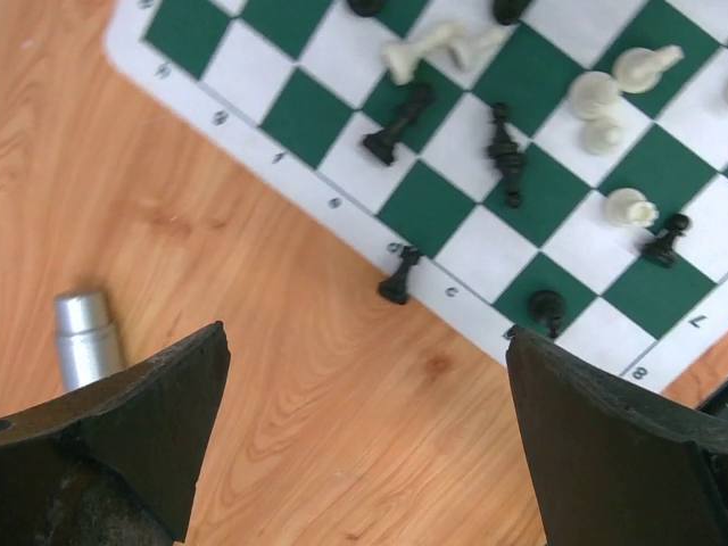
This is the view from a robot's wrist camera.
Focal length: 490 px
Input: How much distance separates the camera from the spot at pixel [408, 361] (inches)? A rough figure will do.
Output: 11 inches
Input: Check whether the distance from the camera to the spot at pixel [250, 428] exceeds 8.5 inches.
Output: yes
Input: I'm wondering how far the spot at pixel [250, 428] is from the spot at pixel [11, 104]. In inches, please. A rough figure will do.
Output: 9 inches
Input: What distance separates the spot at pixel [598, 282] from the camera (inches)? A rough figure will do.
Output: 9 inches
